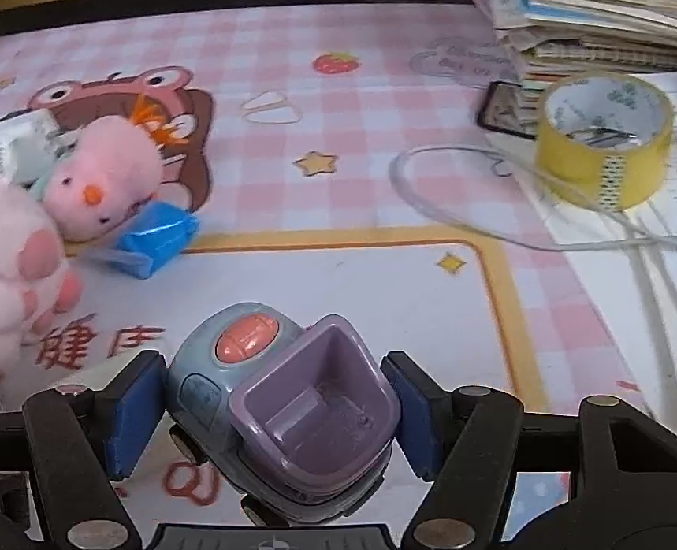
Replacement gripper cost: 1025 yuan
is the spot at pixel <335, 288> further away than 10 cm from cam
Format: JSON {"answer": true}
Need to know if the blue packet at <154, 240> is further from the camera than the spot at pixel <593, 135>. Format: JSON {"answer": false}
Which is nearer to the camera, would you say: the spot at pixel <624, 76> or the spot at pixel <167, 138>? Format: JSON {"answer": "spot at pixel <624, 76>"}
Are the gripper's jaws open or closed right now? Partly open, around a toy
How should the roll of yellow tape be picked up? Grip it firmly by its outer sides or its rim, keeping clear of the cable lying beside it.
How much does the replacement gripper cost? 1025 yuan
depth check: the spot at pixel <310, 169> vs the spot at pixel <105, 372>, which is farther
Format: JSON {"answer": "spot at pixel <310, 169>"}
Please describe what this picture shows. A gripper is around a small blue-grey and purple toy vehicle on a desk with a pink checked cartoon mat, with pink plush toys on the left and a roll of yellow tape, a cable and stacked papers on the right.
